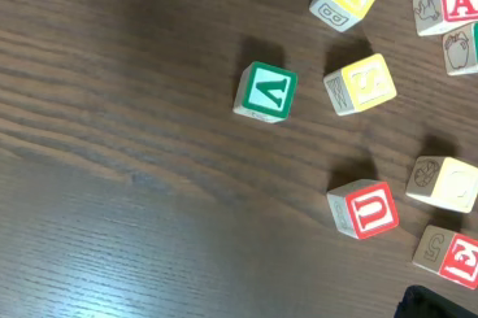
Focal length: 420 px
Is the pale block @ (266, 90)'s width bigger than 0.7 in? yes
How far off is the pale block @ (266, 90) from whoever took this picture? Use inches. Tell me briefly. 10.4 in from the camera.
